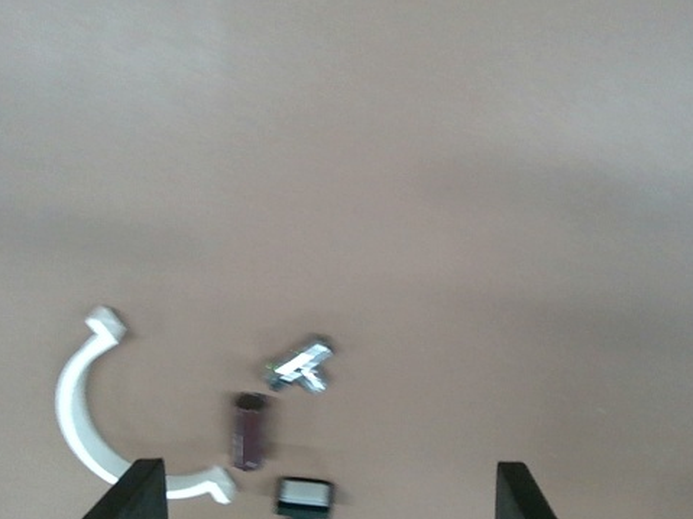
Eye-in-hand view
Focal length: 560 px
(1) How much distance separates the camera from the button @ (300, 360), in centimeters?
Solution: It's 45.9 centimeters away.
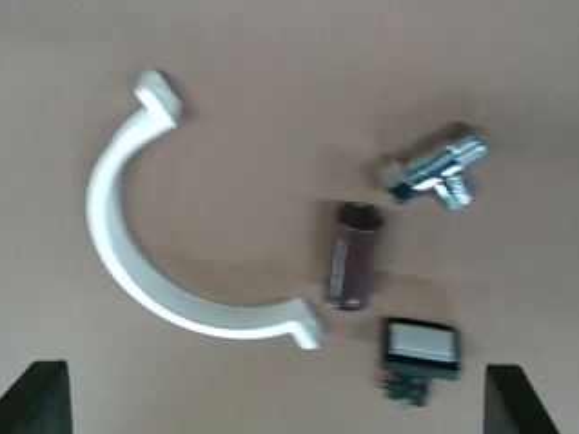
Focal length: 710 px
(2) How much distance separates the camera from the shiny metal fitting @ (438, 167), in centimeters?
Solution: It's 38.8 centimeters away.
